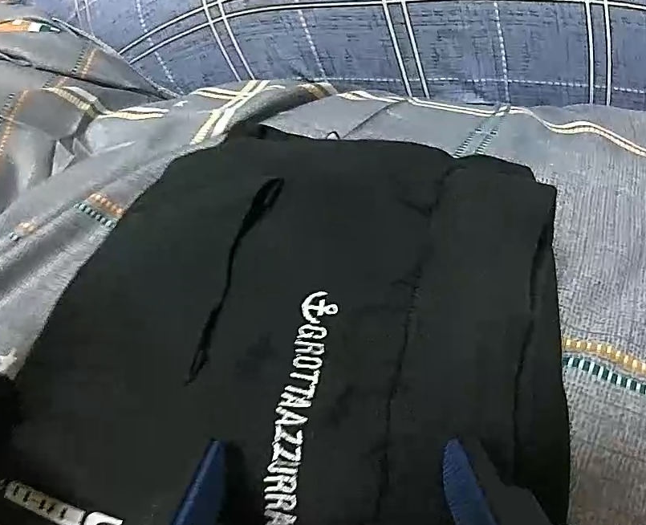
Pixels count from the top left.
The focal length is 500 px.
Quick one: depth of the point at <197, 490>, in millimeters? 90 millimeters
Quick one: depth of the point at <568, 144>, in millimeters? 274 millimeters
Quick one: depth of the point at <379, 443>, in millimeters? 114 millimeters
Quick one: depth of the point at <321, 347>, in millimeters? 132 millimeters
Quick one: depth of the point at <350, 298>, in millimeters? 140 millimeters
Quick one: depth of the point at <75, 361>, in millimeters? 153 millimeters
